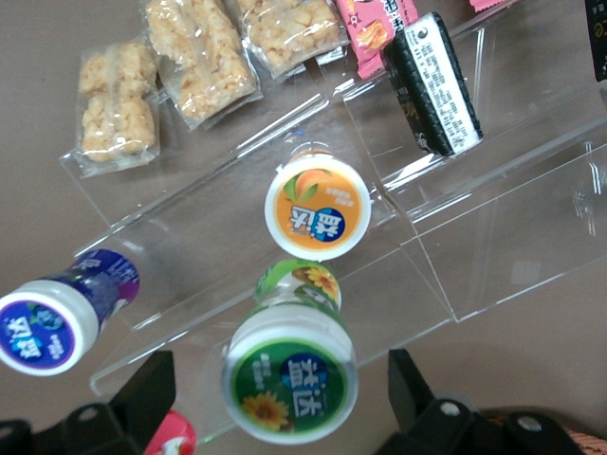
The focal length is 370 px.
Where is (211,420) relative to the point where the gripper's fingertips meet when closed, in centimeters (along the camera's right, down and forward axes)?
(-5.8, 8.3, 10.2)

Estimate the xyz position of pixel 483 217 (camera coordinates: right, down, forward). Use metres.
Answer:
(0.172, -0.010, 0.357)

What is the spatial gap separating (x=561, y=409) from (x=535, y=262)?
188 mm

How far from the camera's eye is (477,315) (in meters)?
0.386

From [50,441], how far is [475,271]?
366mm

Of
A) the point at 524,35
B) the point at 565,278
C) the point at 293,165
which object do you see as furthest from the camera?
the point at 565,278

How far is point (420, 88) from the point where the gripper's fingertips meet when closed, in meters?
0.155

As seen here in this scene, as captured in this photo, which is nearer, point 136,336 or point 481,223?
point 481,223

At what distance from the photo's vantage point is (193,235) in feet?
1.209

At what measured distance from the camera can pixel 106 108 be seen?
0.967ft

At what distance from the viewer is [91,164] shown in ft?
0.986

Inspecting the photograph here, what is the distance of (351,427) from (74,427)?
1.302 ft

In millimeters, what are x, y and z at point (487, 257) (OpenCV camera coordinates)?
(182, 30, 367)

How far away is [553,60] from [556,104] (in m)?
0.039

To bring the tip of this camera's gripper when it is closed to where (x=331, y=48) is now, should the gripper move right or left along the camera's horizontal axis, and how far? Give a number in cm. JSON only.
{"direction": "right", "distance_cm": 2.8}

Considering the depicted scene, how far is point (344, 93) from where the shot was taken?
330 mm

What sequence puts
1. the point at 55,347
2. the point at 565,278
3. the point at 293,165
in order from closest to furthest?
the point at 293,165 < the point at 55,347 < the point at 565,278

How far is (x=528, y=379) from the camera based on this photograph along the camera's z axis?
40.3cm

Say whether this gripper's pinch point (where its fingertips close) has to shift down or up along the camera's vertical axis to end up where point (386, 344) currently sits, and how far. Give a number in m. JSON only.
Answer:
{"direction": "down", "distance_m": 0.074}

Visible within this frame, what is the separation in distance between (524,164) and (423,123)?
0.616 ft

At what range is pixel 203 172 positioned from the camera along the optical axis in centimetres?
35.2

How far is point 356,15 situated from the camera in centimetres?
25.8

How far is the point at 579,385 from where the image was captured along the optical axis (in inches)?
15.86

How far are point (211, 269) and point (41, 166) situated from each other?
0.639ft

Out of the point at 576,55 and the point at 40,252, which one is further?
the point at 40,252

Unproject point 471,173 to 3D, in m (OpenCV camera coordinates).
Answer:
(0.157, -0.052, 0.347)
